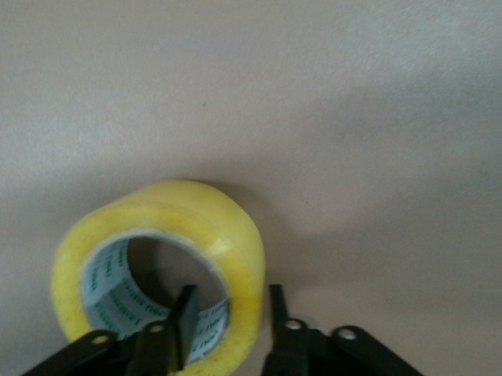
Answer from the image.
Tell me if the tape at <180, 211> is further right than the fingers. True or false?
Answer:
False.
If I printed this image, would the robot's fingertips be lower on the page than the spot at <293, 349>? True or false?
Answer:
False.
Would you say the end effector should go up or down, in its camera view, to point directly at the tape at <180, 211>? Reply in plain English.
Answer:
It's up.
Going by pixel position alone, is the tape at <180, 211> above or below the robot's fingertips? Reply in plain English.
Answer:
In the camera image, the tape at <180, 211> is above the robot's fingertips.
